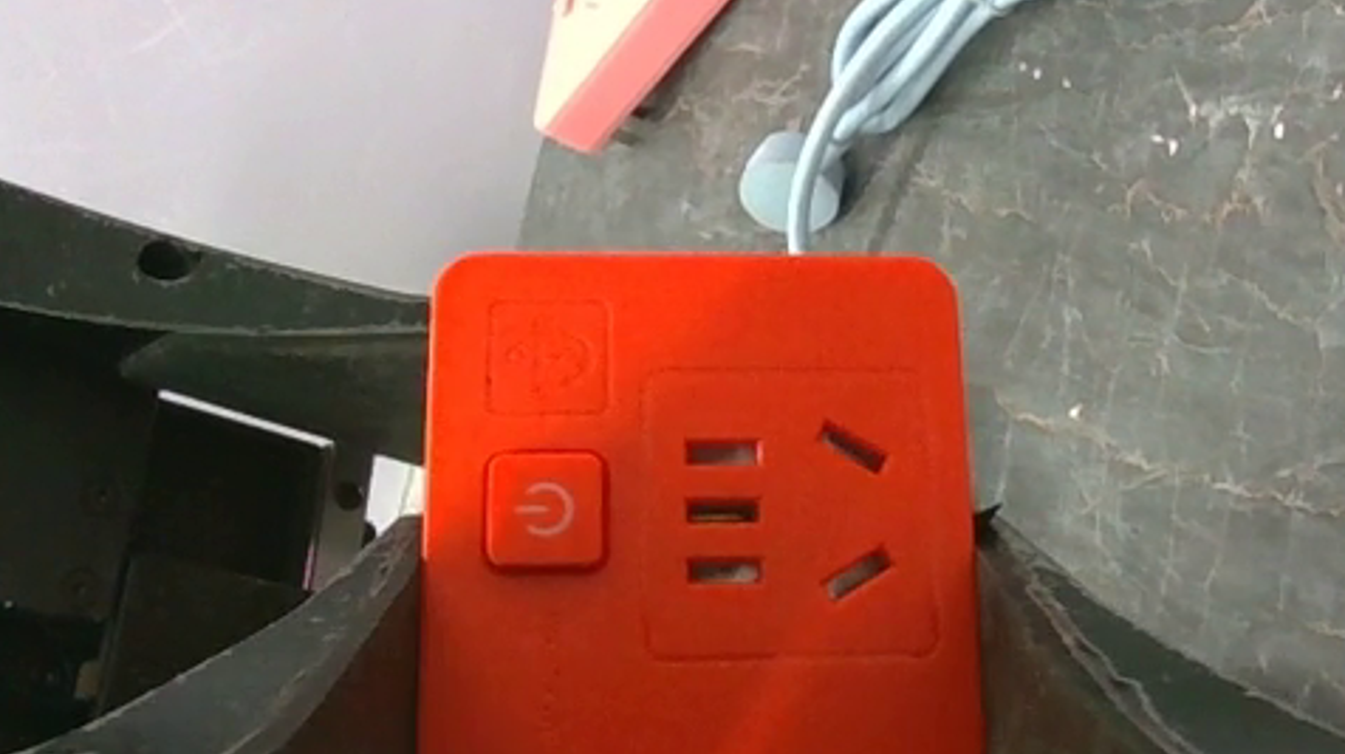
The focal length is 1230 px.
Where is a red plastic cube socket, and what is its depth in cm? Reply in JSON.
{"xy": [702, 611], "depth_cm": 12.5}
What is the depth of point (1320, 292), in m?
0.275
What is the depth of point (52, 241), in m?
0.181
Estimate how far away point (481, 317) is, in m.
0.132
